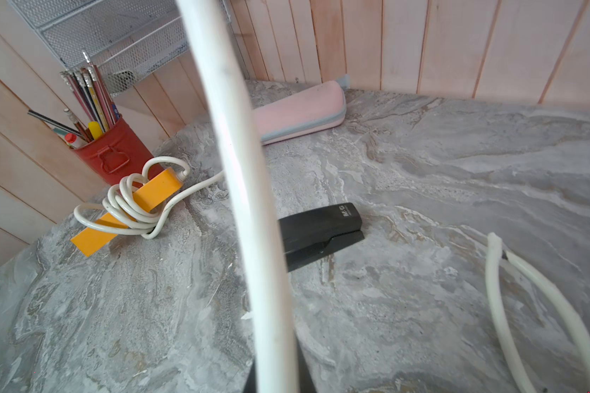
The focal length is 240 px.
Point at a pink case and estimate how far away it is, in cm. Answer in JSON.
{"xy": [311, 110], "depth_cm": 35.6}
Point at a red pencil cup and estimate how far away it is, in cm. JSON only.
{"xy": [116, 156], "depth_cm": 39.0}
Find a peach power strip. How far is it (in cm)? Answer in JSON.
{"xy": [165, 184], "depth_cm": 33.4}
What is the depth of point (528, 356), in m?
0.15
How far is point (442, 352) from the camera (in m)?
0.16
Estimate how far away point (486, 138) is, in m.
0.26
